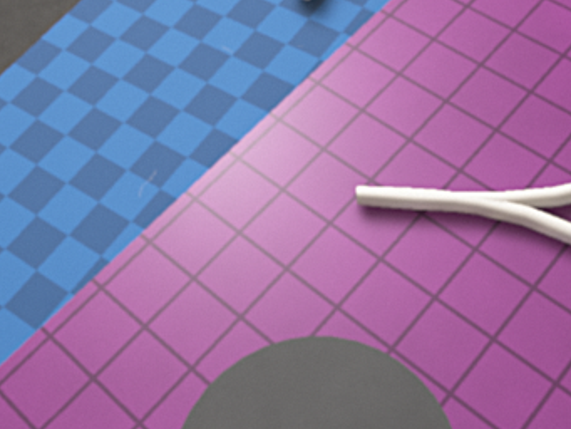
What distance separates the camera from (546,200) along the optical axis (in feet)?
0.652

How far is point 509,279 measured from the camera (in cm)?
19.1

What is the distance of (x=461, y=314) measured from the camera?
188 mm

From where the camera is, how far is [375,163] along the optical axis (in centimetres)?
22.3

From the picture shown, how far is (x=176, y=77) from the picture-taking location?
0.859 feet

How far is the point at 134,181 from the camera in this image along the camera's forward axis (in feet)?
0.778

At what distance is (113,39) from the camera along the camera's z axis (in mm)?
279

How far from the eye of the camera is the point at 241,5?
10.97 inches

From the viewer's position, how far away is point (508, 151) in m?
0.217
